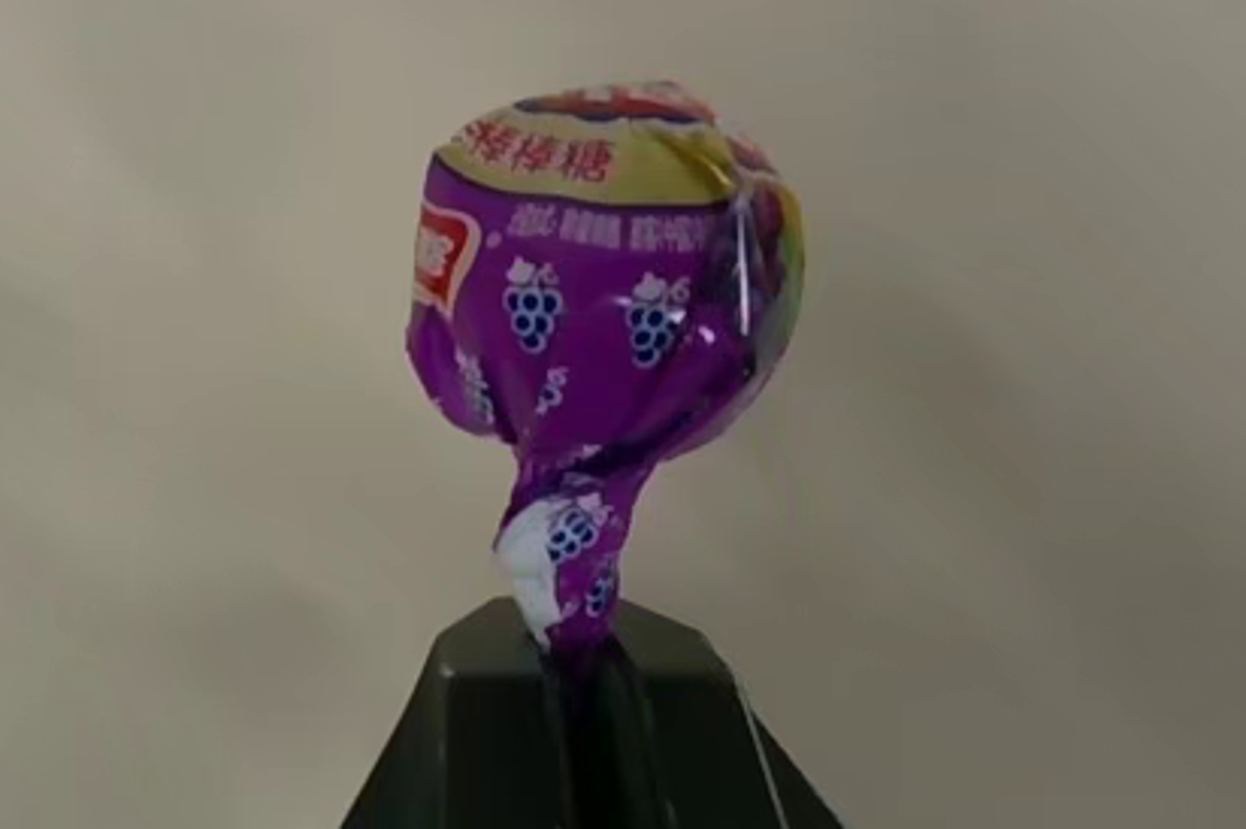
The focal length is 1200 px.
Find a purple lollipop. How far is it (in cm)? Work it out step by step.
Position in the image: (600, 282)
Edges: (414, 238), (716, 434)
Apparent size = √((716 − 414)² + (434 − 238)²) = 360 px
True size ≈ 2.6 cm
Distance from the camera = focal length × true size / apparent size = 1200 × 2.6 / 360 = 8.7 cm
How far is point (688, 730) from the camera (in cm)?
7.3
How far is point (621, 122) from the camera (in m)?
0.085
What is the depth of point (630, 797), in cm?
7.0
